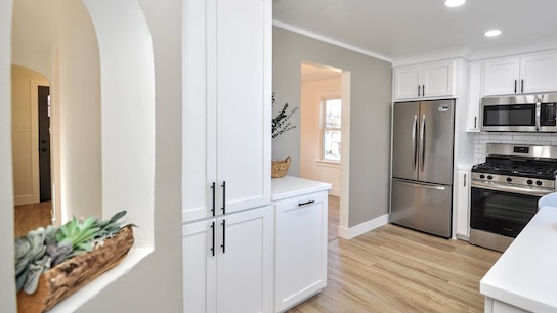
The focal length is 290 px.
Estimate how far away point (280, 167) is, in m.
2.600
